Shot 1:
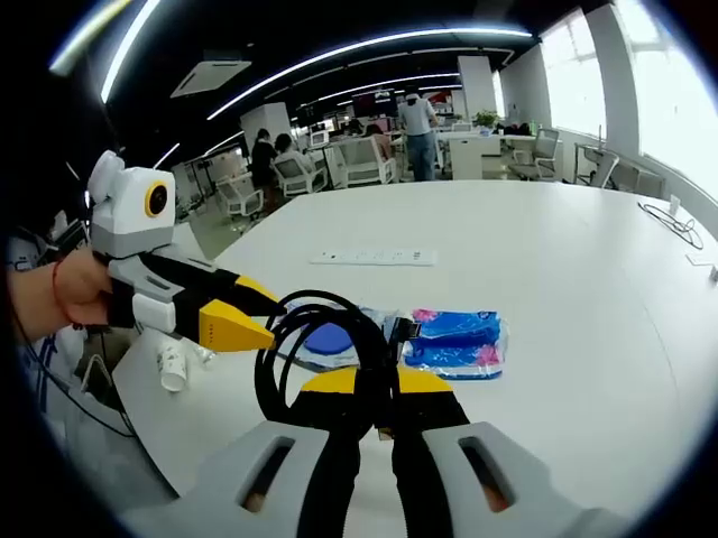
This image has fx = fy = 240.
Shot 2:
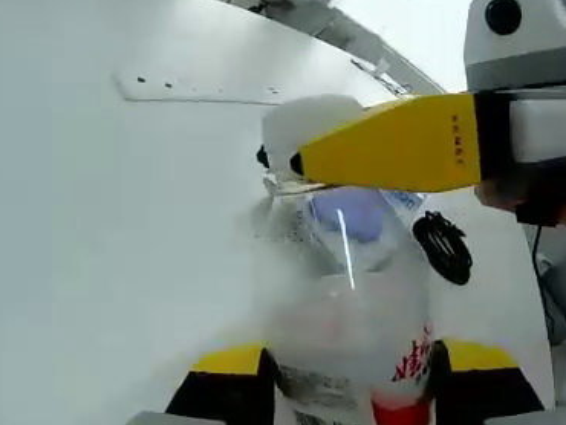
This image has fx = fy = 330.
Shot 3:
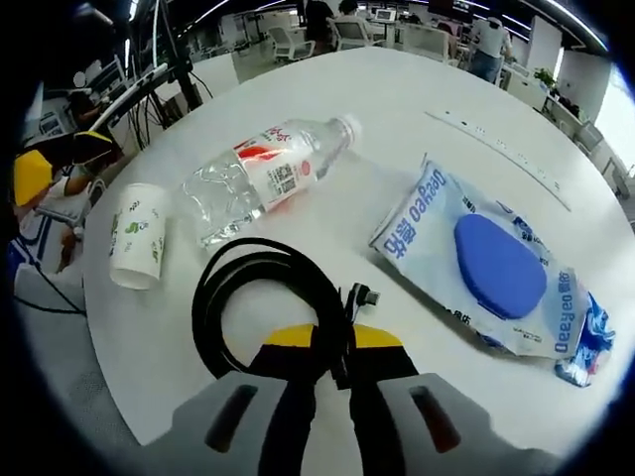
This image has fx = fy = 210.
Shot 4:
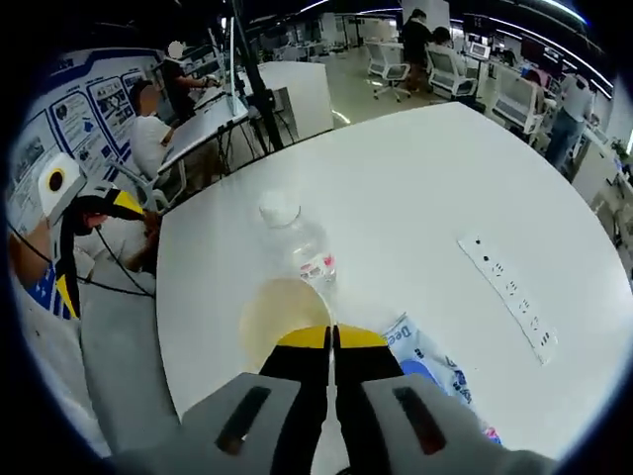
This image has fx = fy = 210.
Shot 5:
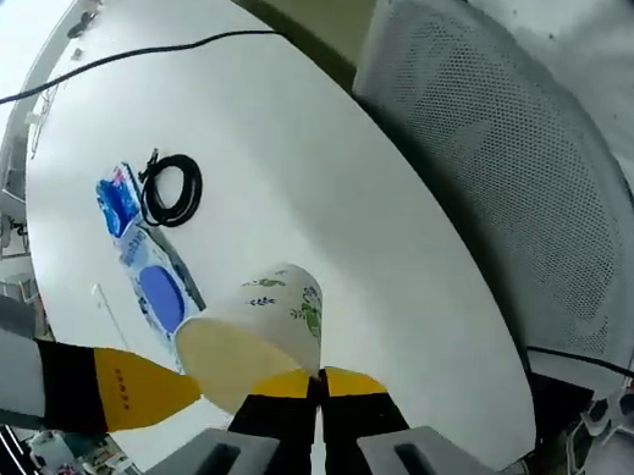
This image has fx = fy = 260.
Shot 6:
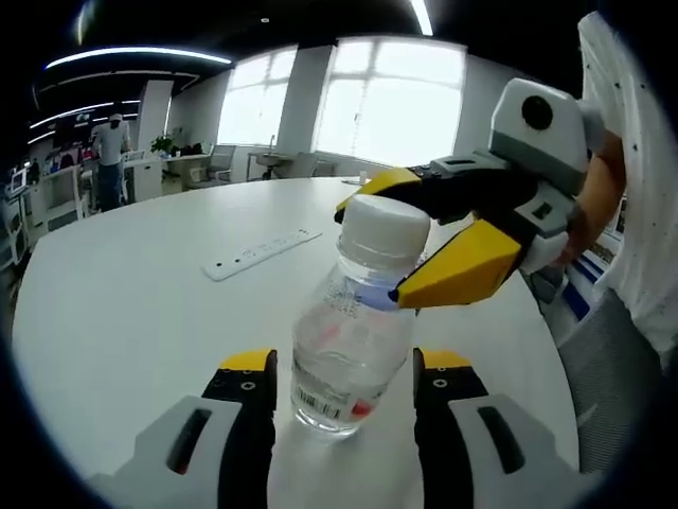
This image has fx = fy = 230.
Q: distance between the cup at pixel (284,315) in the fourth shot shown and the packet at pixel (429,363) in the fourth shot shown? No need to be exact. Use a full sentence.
Going straight from the cup at pixel (284,315) in the fourth shot shown to the packet at pixel (429,363) in the fourth shot shown covers 8 inches.
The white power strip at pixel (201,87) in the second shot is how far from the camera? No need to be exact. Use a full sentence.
The z-distance from the camera to the white power strip at pixel (201,87) in the second shot is 14 inches.
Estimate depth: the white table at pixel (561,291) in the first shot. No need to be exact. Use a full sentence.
The white table at pixel (561,291) in the first shot appears at a camera distance of 12 inches.
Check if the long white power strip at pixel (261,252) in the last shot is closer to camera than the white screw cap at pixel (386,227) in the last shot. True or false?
False.
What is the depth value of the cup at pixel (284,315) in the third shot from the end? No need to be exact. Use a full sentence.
From where the picture was taken, the cup at pixel (284,315) in the third shot from the end is about 5 inches away.
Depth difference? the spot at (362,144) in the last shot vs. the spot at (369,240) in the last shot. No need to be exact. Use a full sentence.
How much farther the spot at (362,144) in the last shot is than the spot at (369,240) in the last shot from the camera: 96 inches.
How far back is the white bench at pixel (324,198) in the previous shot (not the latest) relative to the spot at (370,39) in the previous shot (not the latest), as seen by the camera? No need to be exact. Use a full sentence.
The depth gap between the spot at (370,39) in the previous shot (not the latest) and the farther white bench at pixel (324,198) in the previous shot (not the latest) is 4 inches.
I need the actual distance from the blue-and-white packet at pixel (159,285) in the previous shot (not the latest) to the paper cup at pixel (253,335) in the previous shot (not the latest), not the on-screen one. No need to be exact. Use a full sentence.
Measured point to point, the blue-and-white packet at pixel (159,285) in the previous shot (not the latest) and the paper cup at pixel (253,335) in the previous shot (not the latest) are 12 inches apart.
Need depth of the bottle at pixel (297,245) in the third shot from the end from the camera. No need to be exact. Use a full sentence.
Relative to the camera, the bottle at pixel (297,245) in the third shot from the end sits at a depth of 7 inches.
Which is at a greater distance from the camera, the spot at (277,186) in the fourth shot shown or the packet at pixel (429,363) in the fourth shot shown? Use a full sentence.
In terms of distance to the camera, between the spot at (277,186) in the fourth shot shown and the packet at pixel (429,363) in the fourth shot shown the larger belongs to the spot at (277,186) in the fourth shot shown.
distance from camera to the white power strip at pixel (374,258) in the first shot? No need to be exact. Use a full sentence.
The white power strip at pixel (374,258) in the first shot appears at a camera distance of 21 inches.
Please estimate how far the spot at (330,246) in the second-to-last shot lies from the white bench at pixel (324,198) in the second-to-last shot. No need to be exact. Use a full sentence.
The distance of the spot at (330,246) in the second-to-last shot from the white bench at pixel (324,198) in the second-to-last shot is about 2 inches.
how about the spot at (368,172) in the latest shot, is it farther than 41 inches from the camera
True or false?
True.
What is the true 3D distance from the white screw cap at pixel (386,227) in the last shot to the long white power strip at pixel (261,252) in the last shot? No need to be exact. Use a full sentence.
In the real scene, the white screw cap at pixel (386,227) in the last shot and the long white power strip at pixel (261,252) in the last shot are separated by 14 inches, point to point.
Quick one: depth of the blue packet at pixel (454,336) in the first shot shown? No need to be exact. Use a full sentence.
The blue packet at pixel (454,336) in the first shot shown appears at a camera distance of 11 inches.
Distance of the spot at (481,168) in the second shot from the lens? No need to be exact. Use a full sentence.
From the lens, the spot at (481,168) in the second shot is about 3 inches away.
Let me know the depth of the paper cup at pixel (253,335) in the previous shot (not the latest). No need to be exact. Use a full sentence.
From the lens, the paper cup at pixel (253,335) in the previous shot (not the latest) is about 4 inches away.
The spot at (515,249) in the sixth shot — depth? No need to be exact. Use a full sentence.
The spot at (515,249) in the sixth shot lies at roughly 3 inches from the camera.
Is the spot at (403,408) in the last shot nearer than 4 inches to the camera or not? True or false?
False.
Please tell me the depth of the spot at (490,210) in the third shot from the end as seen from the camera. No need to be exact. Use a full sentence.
The depth of the spot at (490,210) in the third shot from the end is 13 inches.
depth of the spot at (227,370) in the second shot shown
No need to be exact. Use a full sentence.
Relative to the camera, the spot at (227,370) in the second shot shown sits at a depth of 4 inches.
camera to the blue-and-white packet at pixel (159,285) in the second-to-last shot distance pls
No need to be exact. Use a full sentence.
From the lens, the blue-and-white packet at pixel (159,285) in the second-to-last shot is about 13 inches away.
